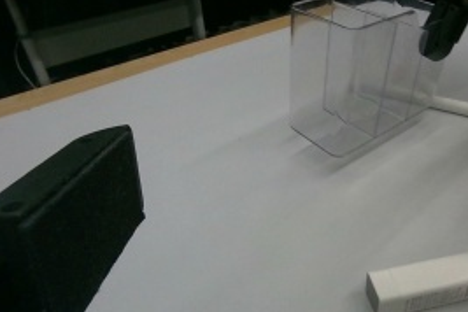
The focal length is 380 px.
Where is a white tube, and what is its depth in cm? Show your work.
Location: (409, 288)
Edges: (445, 258), (454, 299)
Span in the image = √((454 - 445)² + (299 - 258)²) = 42 px
Real span ≈ 2.2 cm
Distance from the camera = focal length · real span / span in the image = 380 · 2.2 / 42 = 19.9 cm
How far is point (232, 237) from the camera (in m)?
0.259
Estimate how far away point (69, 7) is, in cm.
180.5
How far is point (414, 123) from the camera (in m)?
0.366
